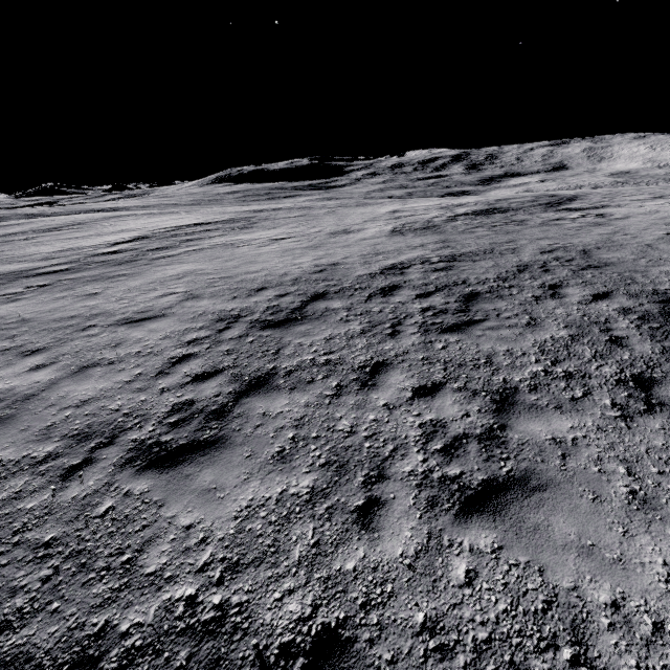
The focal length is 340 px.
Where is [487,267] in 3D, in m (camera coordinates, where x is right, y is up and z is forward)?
(4.79, 2.12, 10.54)

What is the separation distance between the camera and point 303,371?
6301mm

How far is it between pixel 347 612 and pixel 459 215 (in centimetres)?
2263

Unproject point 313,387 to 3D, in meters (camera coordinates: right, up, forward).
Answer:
(-0.37, -0.92, 5.82)

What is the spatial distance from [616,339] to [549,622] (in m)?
5.51

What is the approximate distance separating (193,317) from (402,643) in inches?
326

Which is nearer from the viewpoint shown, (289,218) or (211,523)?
(211,523)

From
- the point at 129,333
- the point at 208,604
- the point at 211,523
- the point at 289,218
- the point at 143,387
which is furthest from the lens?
the point at 289,218

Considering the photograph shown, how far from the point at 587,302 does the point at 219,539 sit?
28.9 ft

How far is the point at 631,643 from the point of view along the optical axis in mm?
2605

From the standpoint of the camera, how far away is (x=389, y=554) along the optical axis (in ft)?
10.9

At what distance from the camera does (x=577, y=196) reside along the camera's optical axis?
88.5 feet

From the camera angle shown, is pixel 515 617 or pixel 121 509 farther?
pixel 121 509

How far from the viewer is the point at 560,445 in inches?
170

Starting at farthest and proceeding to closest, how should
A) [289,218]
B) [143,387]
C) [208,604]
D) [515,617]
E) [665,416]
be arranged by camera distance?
[289,218] → [143,387] → [665,416] → [208,604] → [515,617]

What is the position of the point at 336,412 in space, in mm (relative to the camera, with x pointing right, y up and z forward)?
(24, -1213, 5211)

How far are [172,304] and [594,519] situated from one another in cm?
1054

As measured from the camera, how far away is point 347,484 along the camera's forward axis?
13.4 feet

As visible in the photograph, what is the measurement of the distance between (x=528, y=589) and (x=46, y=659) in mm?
4226

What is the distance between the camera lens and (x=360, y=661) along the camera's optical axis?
2.66 m

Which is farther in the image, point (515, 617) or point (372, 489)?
point (372, 489)

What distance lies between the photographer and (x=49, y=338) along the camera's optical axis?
8719mm

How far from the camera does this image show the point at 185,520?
385cm
